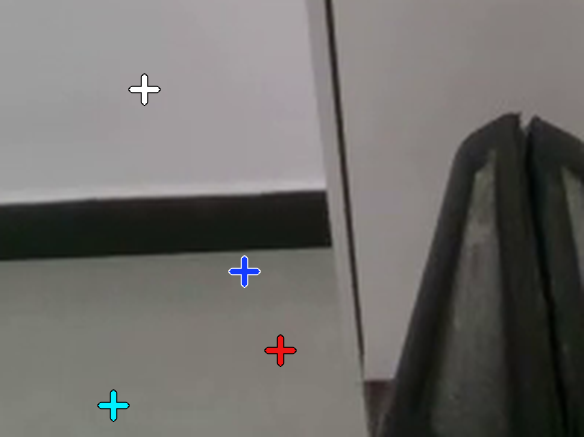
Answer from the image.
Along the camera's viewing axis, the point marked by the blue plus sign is 96 centimetres out.
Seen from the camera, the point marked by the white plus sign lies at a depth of 85 centimetres.
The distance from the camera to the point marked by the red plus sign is 89 centimetres.
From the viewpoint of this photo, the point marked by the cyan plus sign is 87 centimetres away.
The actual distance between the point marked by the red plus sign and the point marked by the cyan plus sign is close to 15 centimetres.
